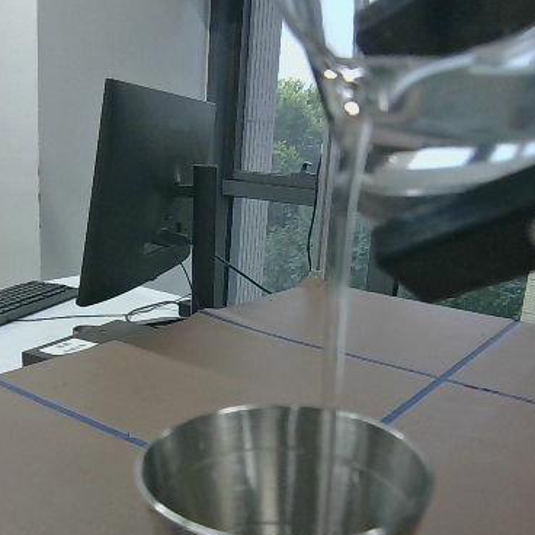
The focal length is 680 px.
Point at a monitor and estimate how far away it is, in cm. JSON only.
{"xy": [156, 134], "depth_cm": 105.7}
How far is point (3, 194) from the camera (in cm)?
243.8
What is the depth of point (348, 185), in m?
0.269
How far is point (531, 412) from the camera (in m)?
0.781
